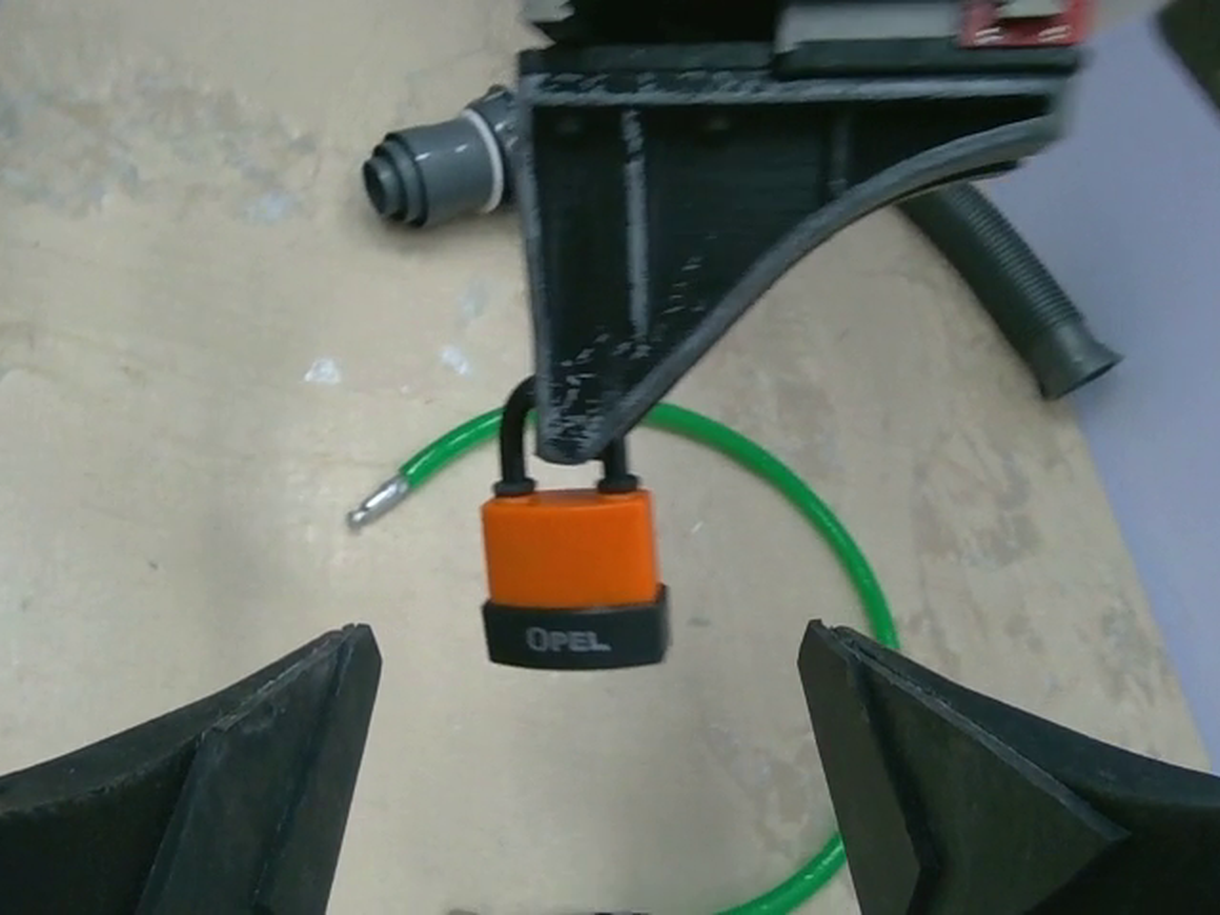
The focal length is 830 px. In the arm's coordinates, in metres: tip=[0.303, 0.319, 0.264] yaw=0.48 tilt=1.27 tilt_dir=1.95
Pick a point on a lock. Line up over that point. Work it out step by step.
Lock: at (572, 614)
Spot straight below the gripper: (409, 760)
Error right in the image ≈ 0.011 m
Error up in the image ≈ 0.014 m
Image right, in the arm's axes = (cos(yaw), sin(yaw)) = (cos(0.48), sin(0.48)) = (0.887, 0.462)
Image up, in the arm's axes = (-sin(yaw), cos(yaw)) = (-0.462, 0.887)
Move = error right * image right + error up * image up = 0.011 * (0.887, 0.462) + 0.014 * (-0.462, 0.887) = (0.003, 0.018) m
Target = tip + move = (0.303, 0.319) + (0.003, 0.018) = (0.306, 0.337) m
Length of the move = sqrt(0.003^2 + 0.018^2) = 0.018 m
Lined up to begin with (within 0.02 m)? 0.018 < 0.02, so yes
